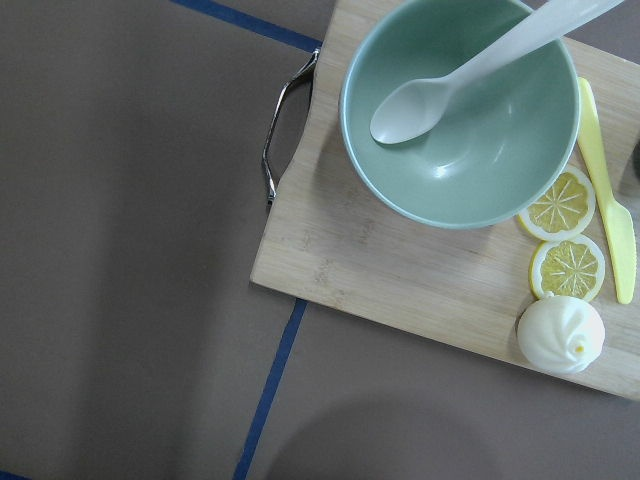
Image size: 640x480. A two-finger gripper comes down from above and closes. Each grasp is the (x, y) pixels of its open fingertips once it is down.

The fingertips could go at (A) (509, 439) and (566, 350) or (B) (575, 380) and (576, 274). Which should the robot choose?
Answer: B

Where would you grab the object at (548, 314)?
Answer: [[524, 376], [581, 283]]

